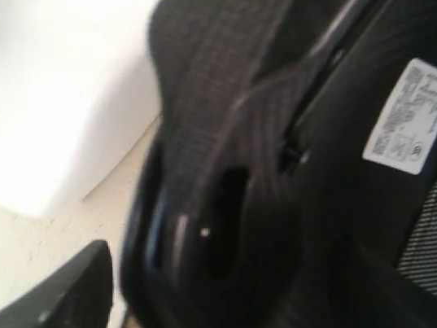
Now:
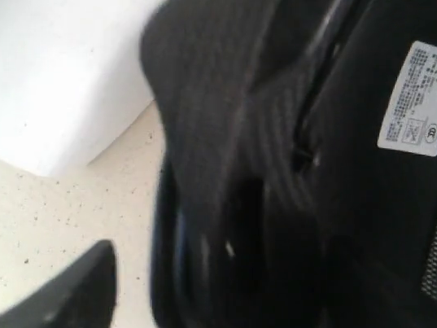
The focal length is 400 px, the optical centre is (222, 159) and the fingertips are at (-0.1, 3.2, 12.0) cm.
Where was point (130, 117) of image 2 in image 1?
[123, 151]
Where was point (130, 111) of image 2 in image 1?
[122, 145]
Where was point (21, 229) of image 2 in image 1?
[17, 268]
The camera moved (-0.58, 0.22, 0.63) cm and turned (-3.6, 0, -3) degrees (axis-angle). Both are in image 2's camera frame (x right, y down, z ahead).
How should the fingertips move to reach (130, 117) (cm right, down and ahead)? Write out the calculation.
Same point in image 1: (123, 151)
Lens distortion: small
Corrected for the turn = (123, 151) rotated by (3.6, 0, 3) degrees = (124, 121)
Shift in x = 124 - 130 = -6 px, too small to triangulate
Depth by eye ~ 19.8 cm
Right of the camera = (x - centre x) * depth / focal length = (130 - 222) * 19.8 / 400 = -4.6 cm
Down from the camera = (y - centre y) * depth / focal length = (117 - 159) * 19.8 / 400 = -2.1 cm
From the fingertips = (right, down, depth) - fingertips = (-4.6, -2.1, 19.8) - (-0.1, 3.2, 12.0) = (-4.5, -5.3, 7.8) cm
Between the fingers? no
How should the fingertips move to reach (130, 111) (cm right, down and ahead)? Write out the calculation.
Same point in image 1: (122, 145)
Lens distortion: small
Corrected for the turn = (122, 145) rotated by (3.6, 0, 3) degrees = (123, 115)
Shift in x = 123 - 130 = -7 px, too small to triangulate
Depth by eye ~ 19.3 cm
Right of the camera = (x - centre x) * depth / focal length = (130 - 222) * 19.3 / 400 = -4.4 cm
Down from the camera = (y - centre y) * depth / focal length = (111 - 159) * 19.3 / 400 = -2.3 cm
From the fingertips = (right, down, depth) - fingertips = (-4.4, -2.3, 19.3) - (-0.1, 3.2, 12.0) = (-4.3, -5.5, 7.3) cm
Between the fingers? no
